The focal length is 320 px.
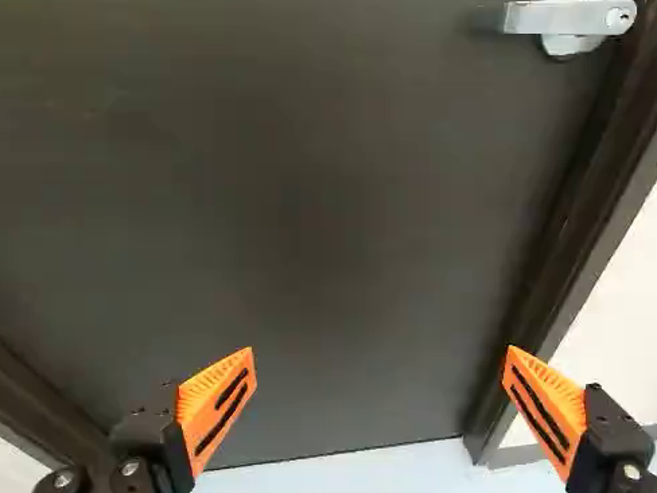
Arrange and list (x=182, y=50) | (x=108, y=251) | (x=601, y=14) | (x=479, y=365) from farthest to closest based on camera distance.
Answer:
1. (x=479, y=365)
2. (x=108, y=251)
3. (x=182, y=50)
4. (x=601, y=14)

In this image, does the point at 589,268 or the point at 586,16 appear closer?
the point at 586,16

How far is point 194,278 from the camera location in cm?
51.0

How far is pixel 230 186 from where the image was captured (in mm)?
433

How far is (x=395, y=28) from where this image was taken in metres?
0.339

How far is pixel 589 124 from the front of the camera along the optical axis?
1.232ft

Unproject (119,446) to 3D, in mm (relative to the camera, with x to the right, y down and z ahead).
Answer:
(-69, 67, 110)

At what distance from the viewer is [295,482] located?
78.8 centimetres

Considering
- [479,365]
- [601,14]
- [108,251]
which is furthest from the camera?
[479,365]

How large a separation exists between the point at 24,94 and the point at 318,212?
12.46 inches

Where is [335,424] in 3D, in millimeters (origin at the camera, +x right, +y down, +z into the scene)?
(16, 447, 767)

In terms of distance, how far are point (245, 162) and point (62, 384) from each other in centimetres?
58.1

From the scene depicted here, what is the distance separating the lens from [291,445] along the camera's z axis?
0.816 meters

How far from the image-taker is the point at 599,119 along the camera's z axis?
36.0 cm

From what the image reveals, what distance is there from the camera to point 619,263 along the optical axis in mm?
434

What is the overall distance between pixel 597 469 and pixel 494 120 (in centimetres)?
38.6

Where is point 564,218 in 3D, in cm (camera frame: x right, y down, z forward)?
(33.5, -4.1, 42.1)

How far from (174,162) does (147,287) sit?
209 millimetres

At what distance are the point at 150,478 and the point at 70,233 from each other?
0.464 meters

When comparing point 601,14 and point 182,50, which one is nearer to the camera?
point 601,14

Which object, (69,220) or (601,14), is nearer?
(601,14)

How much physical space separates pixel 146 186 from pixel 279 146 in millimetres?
171

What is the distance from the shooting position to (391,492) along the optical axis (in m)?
0.732
